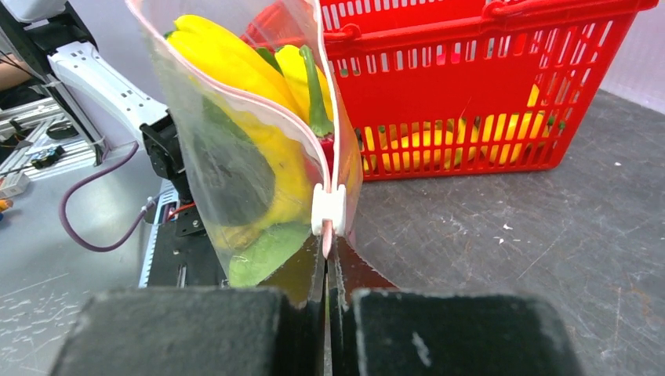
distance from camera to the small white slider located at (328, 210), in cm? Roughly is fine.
about 9 centimetres

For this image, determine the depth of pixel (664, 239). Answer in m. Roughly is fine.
about 0.37 metres

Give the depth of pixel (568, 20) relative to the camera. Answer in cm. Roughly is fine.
about 33 centimetres

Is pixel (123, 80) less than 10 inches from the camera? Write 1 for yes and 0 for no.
0

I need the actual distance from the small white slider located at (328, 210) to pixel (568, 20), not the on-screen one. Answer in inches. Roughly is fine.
about 15 inches

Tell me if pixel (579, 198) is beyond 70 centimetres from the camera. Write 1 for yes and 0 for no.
0

